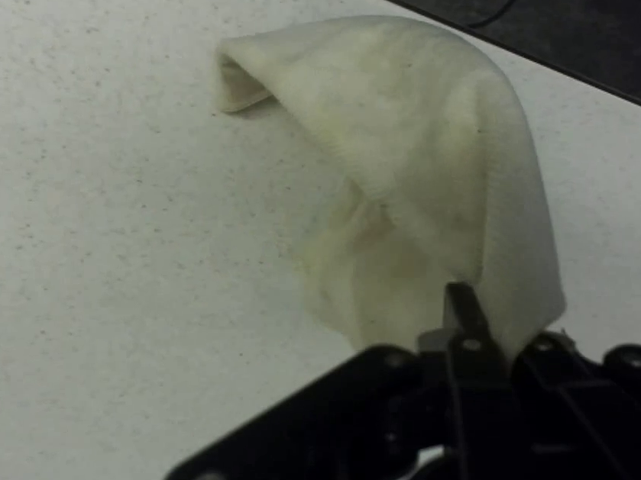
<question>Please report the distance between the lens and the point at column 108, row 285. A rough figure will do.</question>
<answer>15 inches</answer>
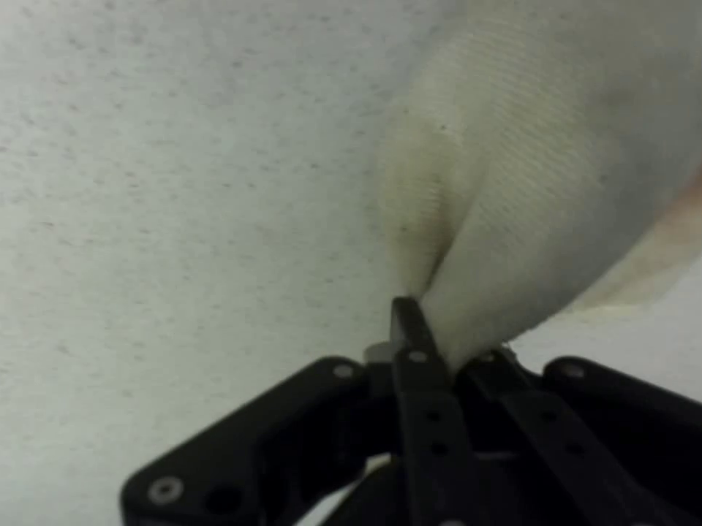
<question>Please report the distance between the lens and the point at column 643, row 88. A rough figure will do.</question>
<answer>6 inches</answer>
